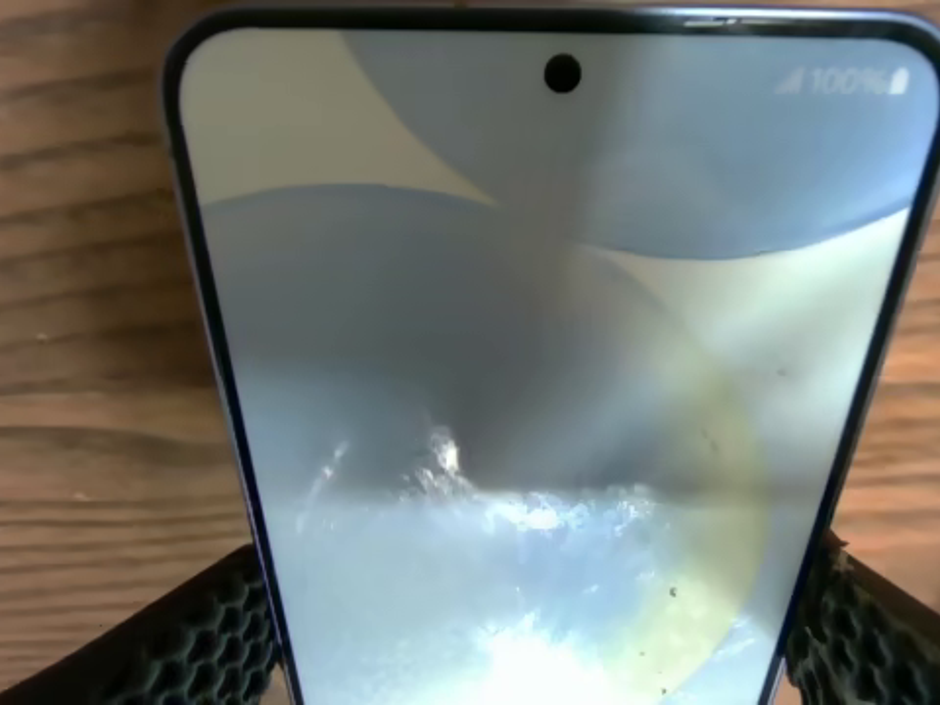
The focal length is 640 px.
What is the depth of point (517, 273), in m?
0.07
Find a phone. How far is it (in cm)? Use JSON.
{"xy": [555, 216], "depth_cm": 6.4}
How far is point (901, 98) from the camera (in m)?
0.06
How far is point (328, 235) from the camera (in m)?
0.07
